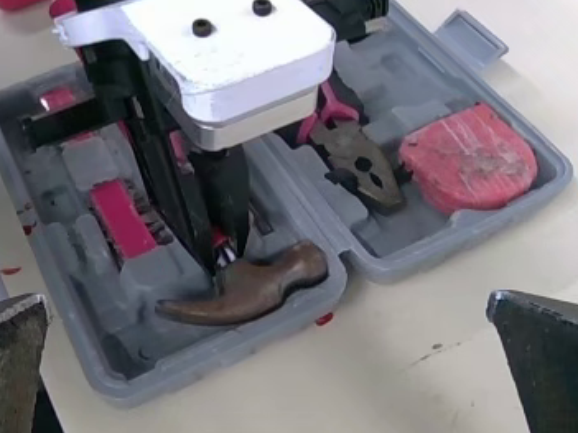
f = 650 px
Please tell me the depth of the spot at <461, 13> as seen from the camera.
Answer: Depth: 39.2 cm.
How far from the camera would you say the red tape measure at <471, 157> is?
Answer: The red tape measure at <471, 157> sits about 32.8 cm away.
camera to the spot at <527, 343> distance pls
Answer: That's 9.7 cm.
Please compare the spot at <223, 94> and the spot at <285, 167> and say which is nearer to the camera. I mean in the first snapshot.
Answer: I'd say the spot at <223, 94>.
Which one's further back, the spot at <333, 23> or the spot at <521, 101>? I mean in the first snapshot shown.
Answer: I think the spot at <521, 101>.
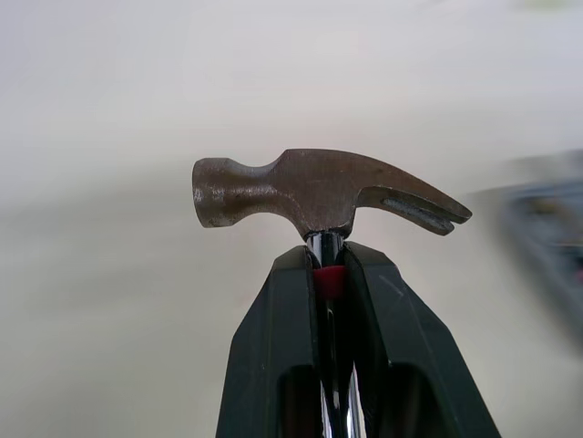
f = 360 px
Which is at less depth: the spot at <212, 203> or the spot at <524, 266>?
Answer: It looks like the spot at <212, 203> is nearer.
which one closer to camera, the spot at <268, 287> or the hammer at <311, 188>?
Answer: It's the spot at <268, 287>.
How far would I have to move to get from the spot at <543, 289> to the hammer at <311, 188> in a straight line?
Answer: My estimate is 17.2 cm.
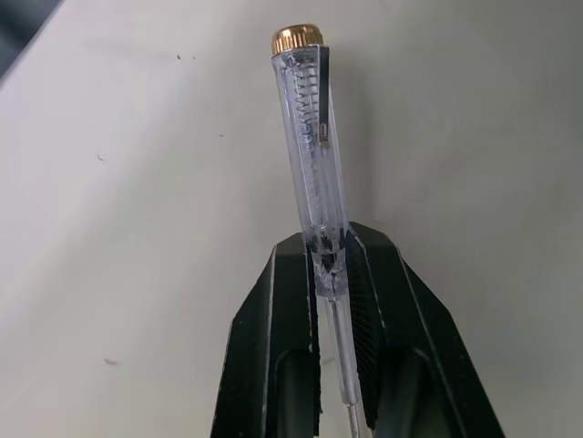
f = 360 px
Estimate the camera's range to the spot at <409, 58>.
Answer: Maybe 9.1 cm.
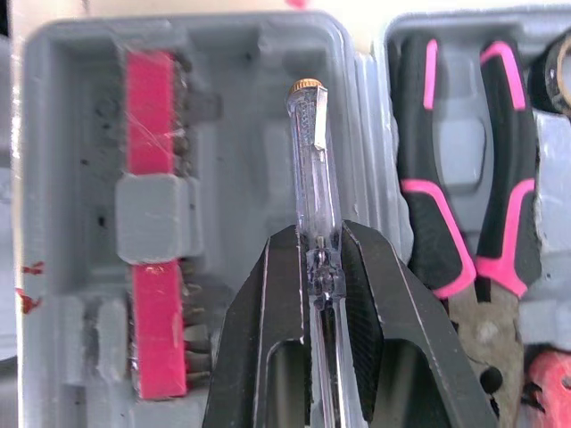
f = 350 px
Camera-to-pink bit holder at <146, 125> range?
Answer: It's roughly 12.1 cm from the lens.
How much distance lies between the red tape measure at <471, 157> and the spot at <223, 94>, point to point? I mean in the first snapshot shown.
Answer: Looks like 18.9 cm.
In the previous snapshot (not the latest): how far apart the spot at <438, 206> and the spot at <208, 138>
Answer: I'd say 6.6 cm.
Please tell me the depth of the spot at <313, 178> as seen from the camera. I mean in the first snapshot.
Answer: It's 31.7 cm away.
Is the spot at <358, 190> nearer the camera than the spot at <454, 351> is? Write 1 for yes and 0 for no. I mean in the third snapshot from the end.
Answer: 0
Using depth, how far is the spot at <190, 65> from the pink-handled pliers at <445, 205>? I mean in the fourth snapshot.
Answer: approx 10.7 cm
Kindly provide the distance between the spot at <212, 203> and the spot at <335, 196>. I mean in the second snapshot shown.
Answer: 3.5 cm or so.
